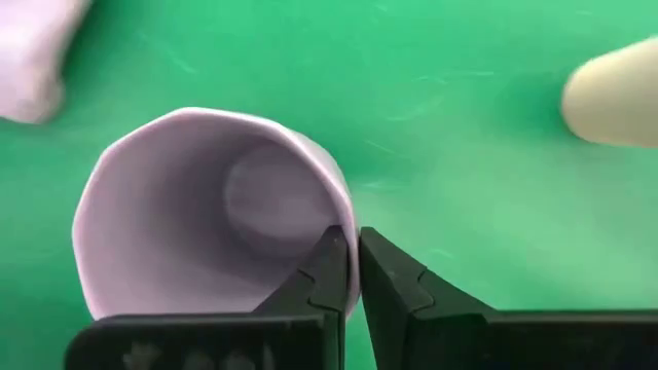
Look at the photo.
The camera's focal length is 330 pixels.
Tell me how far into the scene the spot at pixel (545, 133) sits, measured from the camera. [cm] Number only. 25.2
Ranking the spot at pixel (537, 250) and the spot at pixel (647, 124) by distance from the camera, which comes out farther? spot at pixel (537, 250)
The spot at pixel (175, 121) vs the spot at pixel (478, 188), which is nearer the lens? spot at pixel (175, 121)
